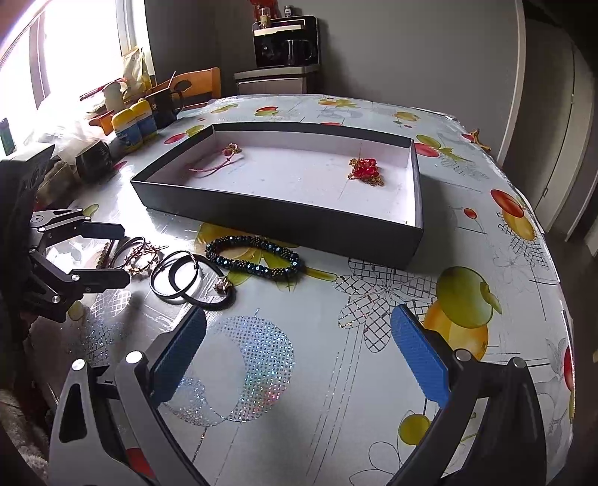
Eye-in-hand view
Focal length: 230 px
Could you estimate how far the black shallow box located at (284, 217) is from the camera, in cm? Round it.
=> 16 cm
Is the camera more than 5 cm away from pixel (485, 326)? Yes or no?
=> yes
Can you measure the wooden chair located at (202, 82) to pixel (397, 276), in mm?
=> 933 mm
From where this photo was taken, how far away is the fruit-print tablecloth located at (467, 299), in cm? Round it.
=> 13 cm
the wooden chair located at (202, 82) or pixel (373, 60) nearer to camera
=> the wooden chair located at (202, 82)
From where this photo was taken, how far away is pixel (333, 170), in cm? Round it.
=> 25 cm
